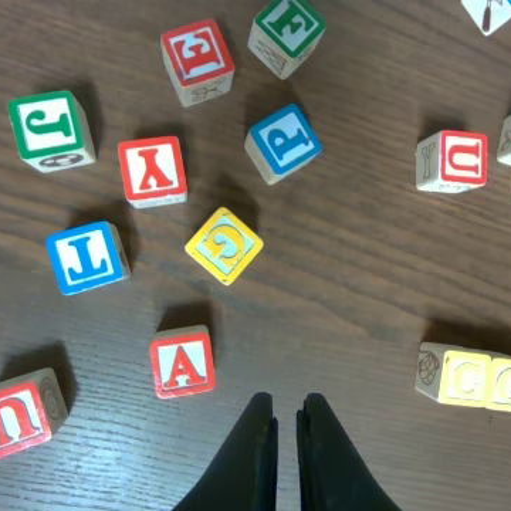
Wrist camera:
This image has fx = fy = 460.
If a robot asked for the leftmost of the block at pixel (48, 121) and the yellow cube at pixel (226, 246) picked the block at pixel (48, 121), did it make a mistake? Format: JSON
=> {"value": "no"}
To crop this photo so the block at pixel (48, 121) is cut out but the yellow cube at pixel (226, 246) stays in, which side should be trimmed: left or right? Format: JSON
=> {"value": "left"}
